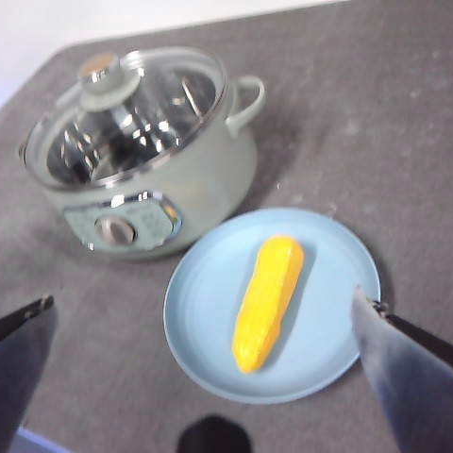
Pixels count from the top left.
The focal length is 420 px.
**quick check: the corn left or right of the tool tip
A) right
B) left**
A)

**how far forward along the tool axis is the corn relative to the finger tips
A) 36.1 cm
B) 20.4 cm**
B)

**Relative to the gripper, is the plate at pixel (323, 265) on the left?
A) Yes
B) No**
B)

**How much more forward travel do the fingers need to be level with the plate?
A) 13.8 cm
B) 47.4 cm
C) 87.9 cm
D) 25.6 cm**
D)

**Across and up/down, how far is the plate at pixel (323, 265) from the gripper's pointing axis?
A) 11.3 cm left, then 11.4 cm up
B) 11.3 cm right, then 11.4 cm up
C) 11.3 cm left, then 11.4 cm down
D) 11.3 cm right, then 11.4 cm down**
D)

